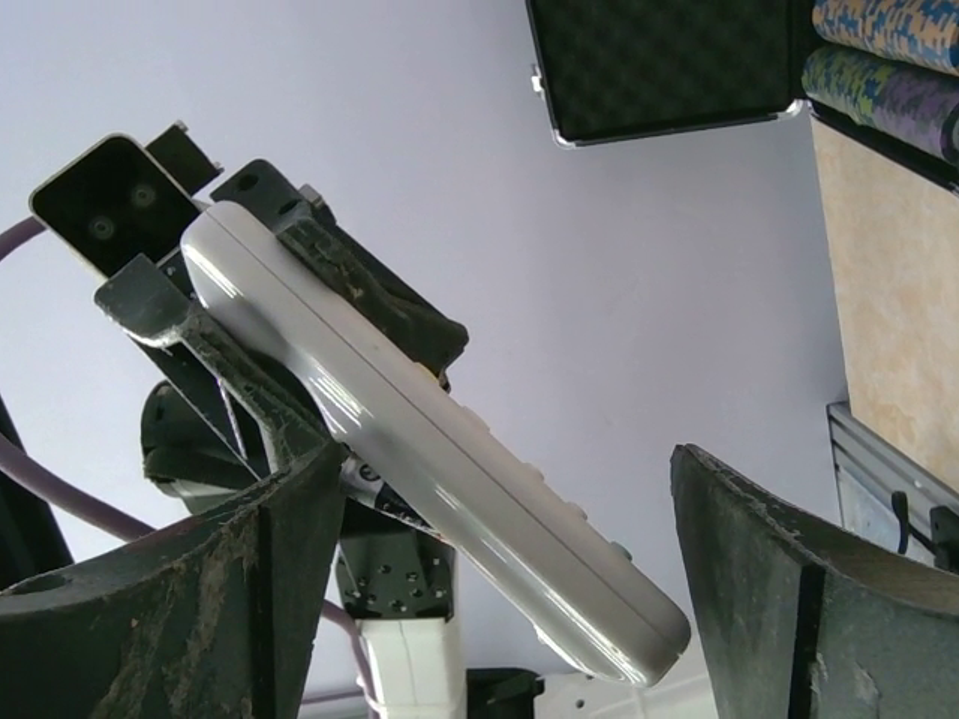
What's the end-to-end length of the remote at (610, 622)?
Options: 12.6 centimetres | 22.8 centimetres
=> 12.6 centimetres
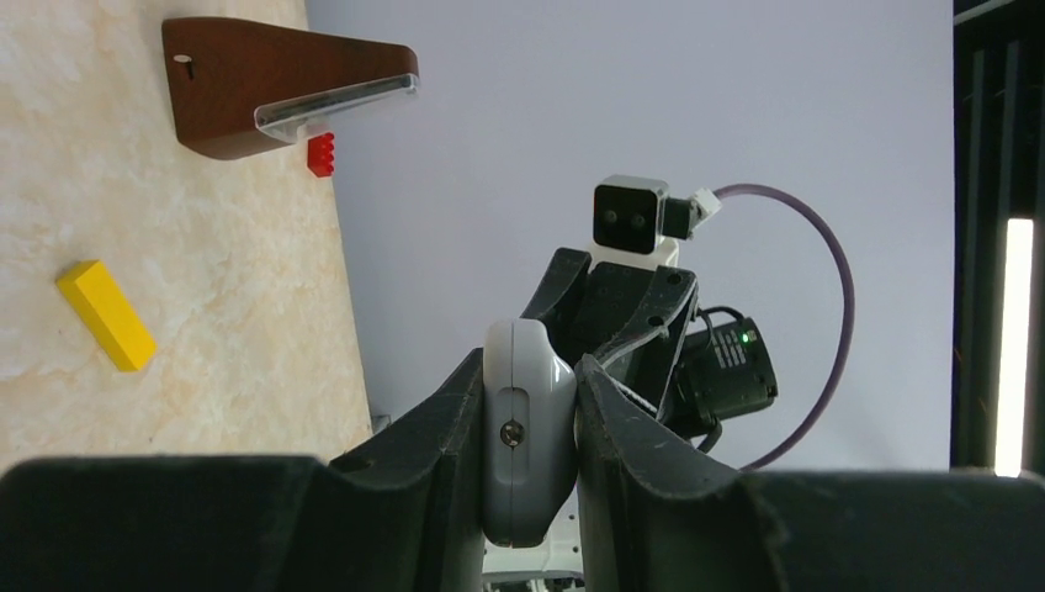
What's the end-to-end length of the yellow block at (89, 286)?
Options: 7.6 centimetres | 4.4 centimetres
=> 7.6 centimetres
